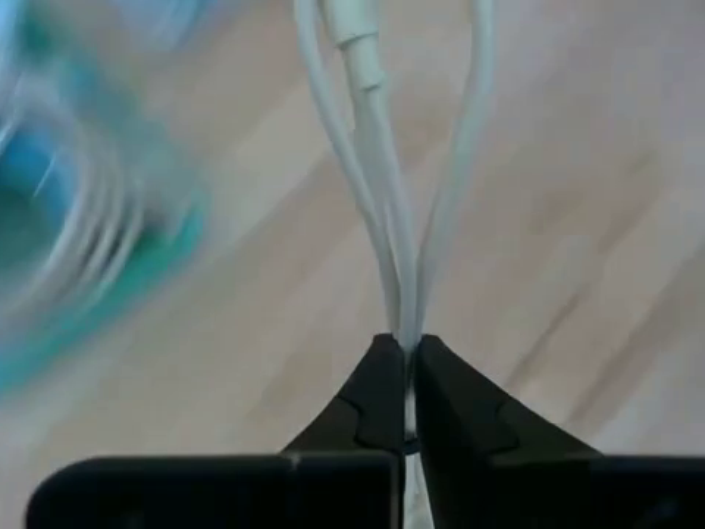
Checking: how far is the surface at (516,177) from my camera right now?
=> The surface at (516,177) sits about 32.3 cm away.
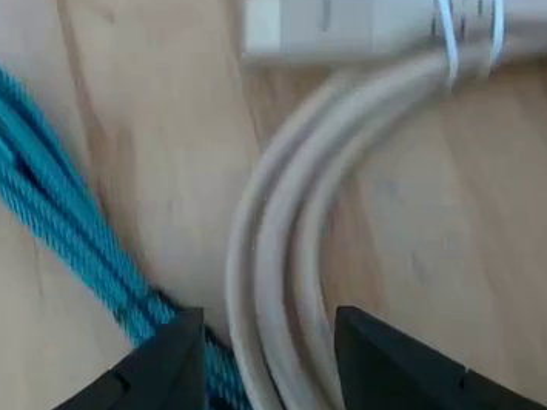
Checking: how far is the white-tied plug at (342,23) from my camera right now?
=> The white-tied plug at (342,23) sits about 12.1 cm away.
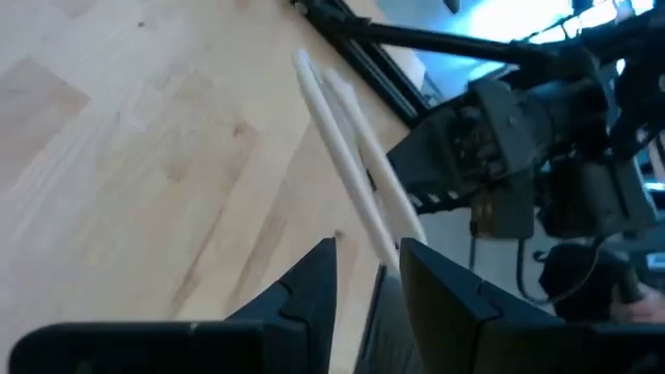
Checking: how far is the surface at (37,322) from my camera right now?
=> The surface at (37,322) sits about 22.4 cm away.
